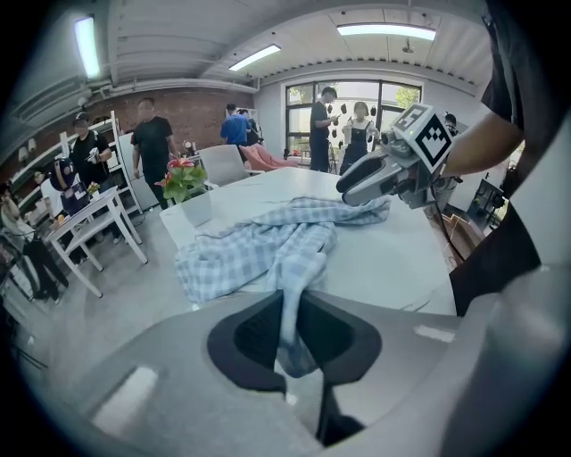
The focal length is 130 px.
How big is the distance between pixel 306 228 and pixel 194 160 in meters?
3.500

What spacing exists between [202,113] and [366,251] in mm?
4370

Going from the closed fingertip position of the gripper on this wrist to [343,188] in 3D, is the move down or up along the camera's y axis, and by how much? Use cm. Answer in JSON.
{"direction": "up", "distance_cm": 12.0}

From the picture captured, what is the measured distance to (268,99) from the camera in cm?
321.0

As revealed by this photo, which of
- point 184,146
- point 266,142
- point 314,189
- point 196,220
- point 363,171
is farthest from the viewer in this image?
point 266,142

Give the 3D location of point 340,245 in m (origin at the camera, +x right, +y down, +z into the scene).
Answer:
(0.093, 0.038, 0.228)

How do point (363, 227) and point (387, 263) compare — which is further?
point (363, 227)

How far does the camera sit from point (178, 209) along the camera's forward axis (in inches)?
13.51

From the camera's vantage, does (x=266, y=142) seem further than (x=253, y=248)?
Yes

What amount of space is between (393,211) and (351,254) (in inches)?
9.99

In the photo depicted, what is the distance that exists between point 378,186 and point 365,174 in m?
0.065

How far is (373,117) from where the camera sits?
2.346 m

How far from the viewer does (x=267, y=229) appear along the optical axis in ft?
0.826

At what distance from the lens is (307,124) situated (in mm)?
3347

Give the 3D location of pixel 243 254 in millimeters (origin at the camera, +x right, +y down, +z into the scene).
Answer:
(-67, 47, 195)

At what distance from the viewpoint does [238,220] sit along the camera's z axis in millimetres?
299

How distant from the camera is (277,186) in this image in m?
0.484

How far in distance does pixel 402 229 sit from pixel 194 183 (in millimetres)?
464

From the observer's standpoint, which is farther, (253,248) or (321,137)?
(321,137)

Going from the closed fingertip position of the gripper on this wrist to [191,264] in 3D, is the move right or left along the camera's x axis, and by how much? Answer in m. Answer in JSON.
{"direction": "left", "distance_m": 0.153}

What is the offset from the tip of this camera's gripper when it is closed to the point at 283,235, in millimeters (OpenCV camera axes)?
(-16, -33, 122)

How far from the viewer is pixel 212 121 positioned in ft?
9.331

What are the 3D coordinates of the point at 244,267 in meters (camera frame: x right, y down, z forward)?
(-0.062, 0.062, 0.181)

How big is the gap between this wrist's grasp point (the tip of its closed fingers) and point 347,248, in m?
0.145

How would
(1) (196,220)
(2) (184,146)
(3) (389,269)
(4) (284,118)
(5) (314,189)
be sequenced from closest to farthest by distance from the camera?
(3) (389,269) → (1) (196,220) → (5) (314,189) → (2) (184,146) → (4) (284,118)

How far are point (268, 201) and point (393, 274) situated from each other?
0.336 metres

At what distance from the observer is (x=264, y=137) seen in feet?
13.017
